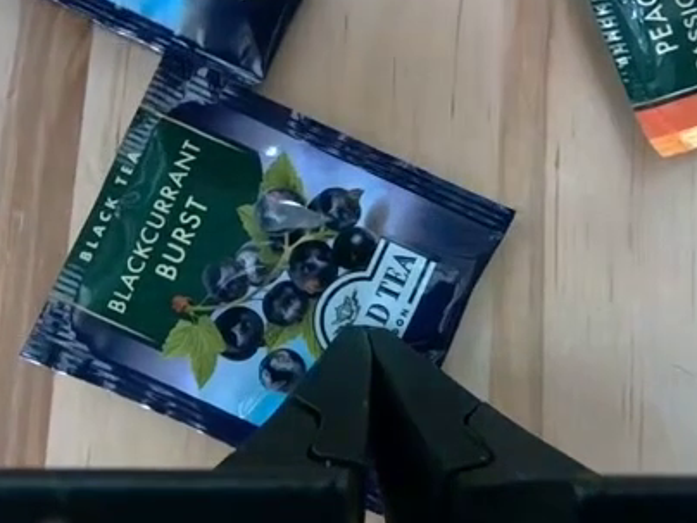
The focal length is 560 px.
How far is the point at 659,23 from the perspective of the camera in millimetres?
91

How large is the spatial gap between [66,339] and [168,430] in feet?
0.072

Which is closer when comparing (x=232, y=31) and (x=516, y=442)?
(x=516, y=442)

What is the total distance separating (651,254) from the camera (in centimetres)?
9.2

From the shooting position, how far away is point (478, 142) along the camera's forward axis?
90 millimetres

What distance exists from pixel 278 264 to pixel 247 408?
0.023 m

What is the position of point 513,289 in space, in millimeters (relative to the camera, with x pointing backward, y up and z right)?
(-91, -4, 26)

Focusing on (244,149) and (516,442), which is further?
(244,149)

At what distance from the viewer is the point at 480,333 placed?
0.297 ft

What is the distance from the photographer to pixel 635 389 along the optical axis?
91 millimetres

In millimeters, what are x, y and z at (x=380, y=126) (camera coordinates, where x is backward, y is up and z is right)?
(-89, 21, 5)

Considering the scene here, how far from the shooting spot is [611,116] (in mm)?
91

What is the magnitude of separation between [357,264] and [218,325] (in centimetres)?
2.4

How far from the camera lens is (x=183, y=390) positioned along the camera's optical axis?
87 millimetres

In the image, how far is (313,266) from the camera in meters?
0.087

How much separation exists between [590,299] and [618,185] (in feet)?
0.062
